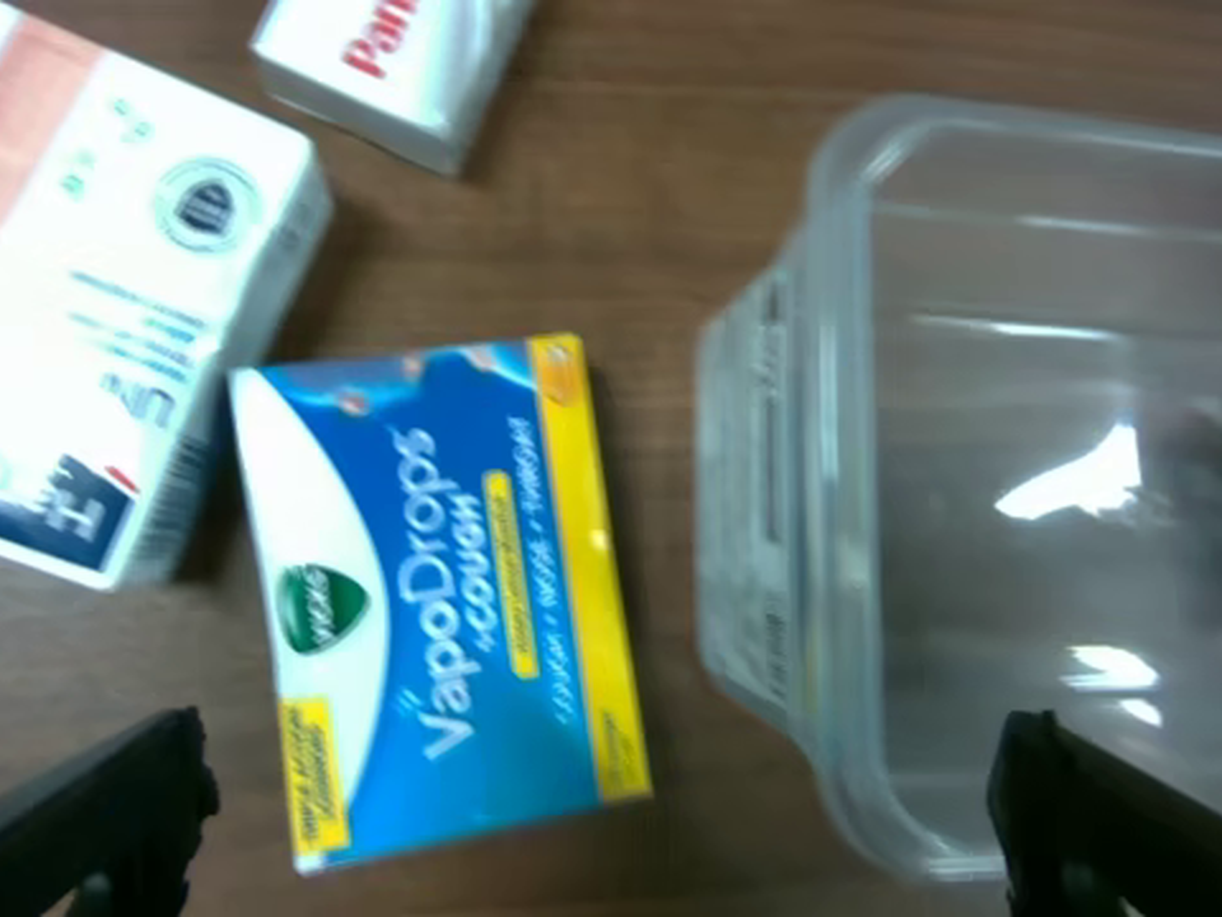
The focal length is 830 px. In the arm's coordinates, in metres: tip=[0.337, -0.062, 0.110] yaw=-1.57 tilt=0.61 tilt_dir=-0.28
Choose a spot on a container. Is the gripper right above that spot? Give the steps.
Container: pixel (1070, 294)
Going straight down, the gripper lands at: (521, 660)
Offset right in the image ≈ 0.165 m
Offset up in the image ≈ 0.104 m
Image right, in the arm's axes = (cos(yaw), sin(yaw)) = (cos(-1.57), sin(-1.57)) = (0.001, -1.000)
Image up, in the arm's axes = (-sin(yaw), cos(yaw)) = (1.000, 0.001)
Move = offset right × image right + offset up × image up = 0.165 × (0.001, -1.000) + 0.104 × (1.000, 0.001) = (0.104, -0.165) m
New position = tip + move = (0.337, -0.062) + (0.104, -0.165) = (0.441, -0.227) m
Length of the move = √(0.104² + (-0.165)²) = 0.195 m
Lined up (within 0.02 m)? 0.195 ≥ 0.02, so no
